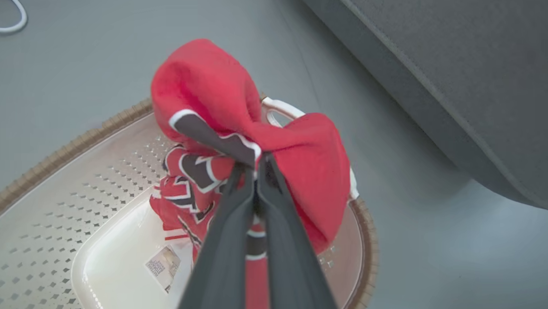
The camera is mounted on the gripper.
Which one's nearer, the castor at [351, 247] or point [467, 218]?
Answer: Not in frame.
